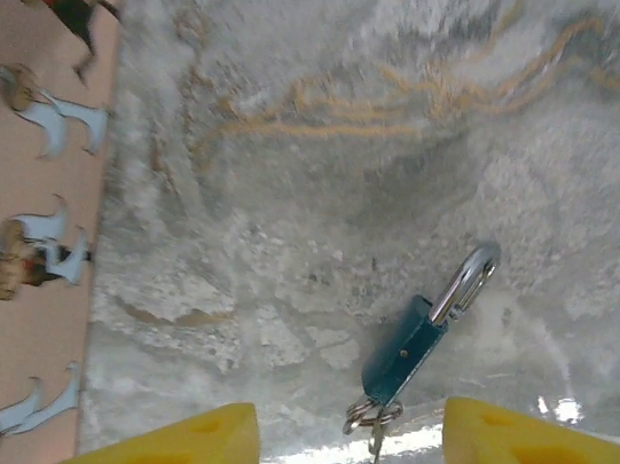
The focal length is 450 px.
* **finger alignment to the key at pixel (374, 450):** Right: 8mm, then down: 42mm
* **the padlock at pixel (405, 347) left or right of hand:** Right
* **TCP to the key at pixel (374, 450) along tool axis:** 29mm
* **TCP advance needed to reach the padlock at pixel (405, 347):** 27mm
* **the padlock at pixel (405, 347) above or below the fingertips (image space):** Above
